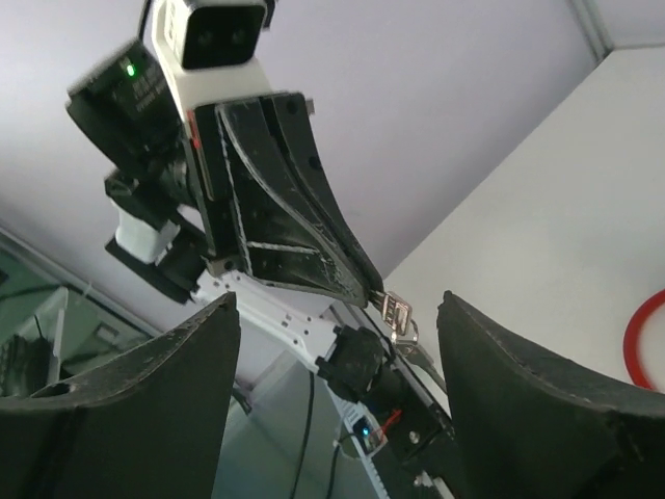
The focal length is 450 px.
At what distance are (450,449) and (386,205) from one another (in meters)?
0.489

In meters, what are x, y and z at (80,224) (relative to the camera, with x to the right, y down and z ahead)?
(-0.415, -0.042, 0.746)

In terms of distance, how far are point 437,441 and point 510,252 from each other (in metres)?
0.309

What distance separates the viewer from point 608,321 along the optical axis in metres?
0.512

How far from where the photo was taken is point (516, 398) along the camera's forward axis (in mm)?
81

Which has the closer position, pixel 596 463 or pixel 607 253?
pixel 596 463

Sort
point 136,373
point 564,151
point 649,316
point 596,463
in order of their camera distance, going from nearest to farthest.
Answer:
point 596,463 < point 136,373 < point 649,316 < point 564,151

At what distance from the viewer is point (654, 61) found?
75.5 centimetres

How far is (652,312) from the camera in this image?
484 mm

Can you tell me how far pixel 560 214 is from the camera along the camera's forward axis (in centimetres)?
67.3

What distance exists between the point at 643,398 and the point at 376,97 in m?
0.809

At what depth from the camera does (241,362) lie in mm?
911

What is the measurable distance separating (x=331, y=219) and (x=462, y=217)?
2.137ft

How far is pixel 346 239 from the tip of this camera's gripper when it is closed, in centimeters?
7.9

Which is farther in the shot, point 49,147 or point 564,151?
point 564,151

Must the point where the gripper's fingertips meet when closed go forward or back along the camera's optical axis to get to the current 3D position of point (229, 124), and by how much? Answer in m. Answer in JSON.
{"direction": "forward", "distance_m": 0.075}

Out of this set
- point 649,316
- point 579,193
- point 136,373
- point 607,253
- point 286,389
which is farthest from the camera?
point 286,389

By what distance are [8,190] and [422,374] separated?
69.0 cm

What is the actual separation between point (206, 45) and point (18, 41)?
591mm

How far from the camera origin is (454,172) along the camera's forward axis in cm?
91.5

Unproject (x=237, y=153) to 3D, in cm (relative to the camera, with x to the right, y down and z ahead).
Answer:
(-4.8, -4.9, 22.8)

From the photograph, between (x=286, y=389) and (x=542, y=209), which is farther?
(x=286, y=389)

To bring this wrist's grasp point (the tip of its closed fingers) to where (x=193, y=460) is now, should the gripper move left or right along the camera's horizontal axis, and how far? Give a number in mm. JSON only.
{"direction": "left", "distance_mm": 34}

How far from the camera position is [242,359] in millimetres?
910

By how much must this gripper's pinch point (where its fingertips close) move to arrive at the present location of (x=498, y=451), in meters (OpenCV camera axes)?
(0.032, 0.025, -0.059)

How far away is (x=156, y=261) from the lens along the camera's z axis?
0.567m

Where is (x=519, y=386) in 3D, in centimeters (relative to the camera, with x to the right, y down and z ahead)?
(3.4, 2.5, 8.0)
